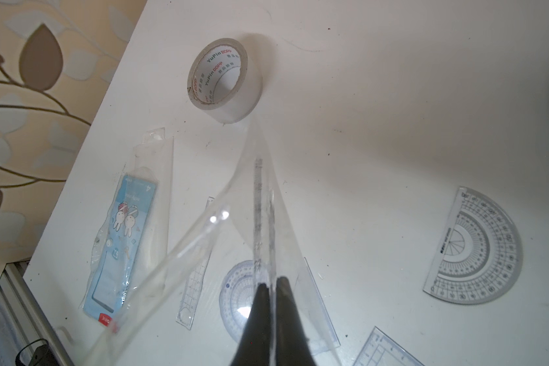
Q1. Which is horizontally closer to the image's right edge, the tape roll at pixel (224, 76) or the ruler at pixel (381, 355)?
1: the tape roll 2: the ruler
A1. 2

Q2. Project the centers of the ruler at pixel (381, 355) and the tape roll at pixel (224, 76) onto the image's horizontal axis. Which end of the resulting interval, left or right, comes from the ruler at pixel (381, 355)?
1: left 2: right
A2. 2

